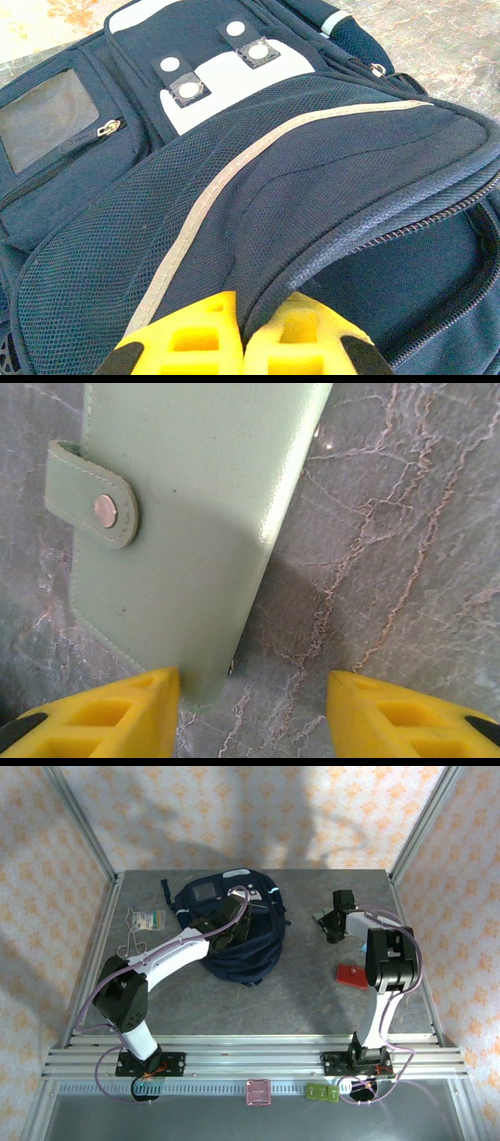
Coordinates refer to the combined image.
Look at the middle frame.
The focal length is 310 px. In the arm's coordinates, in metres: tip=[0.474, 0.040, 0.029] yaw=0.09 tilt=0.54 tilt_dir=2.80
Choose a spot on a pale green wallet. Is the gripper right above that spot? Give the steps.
Pale green wallet: at (188, 500)
Spot straight below the gripper: (267, 668)
Gap right in the picture ≈ -0.018 m
Gap up in the picture ≈ 0.054 m
Picture right, in the arm's axes = (cos(yaw), sin(yaw)) = (cos(0.09), sin(0.09)) = (0.996, 0.090)
Picture up, in the arm's axes = (-sin(yaw), cos(yaw)) = (-0.090, 0.996)
Move = gap right · picture right + gap up · picture up = -0.018 · (0.996, 0.090) + 0.054 · (-0.090, 0.996) = (-0.023, 0.052) m
Target = tip + move = (0.474, 0.040) + (-0.023, 0.052) = (0.451, 0.092) m
Distance to move = √((-0.023)² + 0.052²) = 0.057 m
Lined up (within 0.02 m)? 0.057 ≥ 0.02, so no
